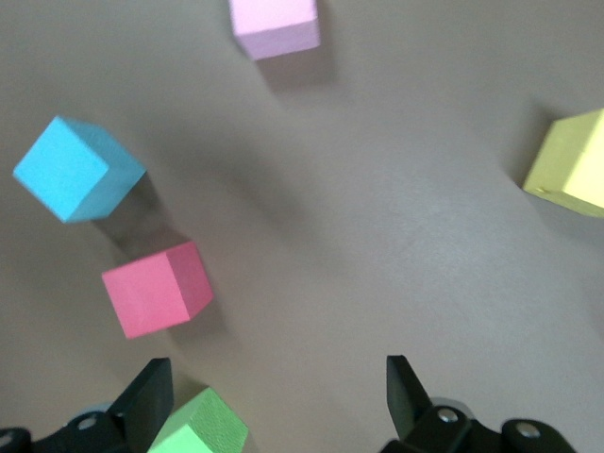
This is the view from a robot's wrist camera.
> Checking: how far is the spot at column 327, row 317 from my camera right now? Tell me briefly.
Estimated at 13.7 in.
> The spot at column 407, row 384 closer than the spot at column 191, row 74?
Yes
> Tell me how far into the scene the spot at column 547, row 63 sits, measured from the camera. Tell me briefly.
About 11.9 in.
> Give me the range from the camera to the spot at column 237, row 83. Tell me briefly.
About 12.8 in from the camera.
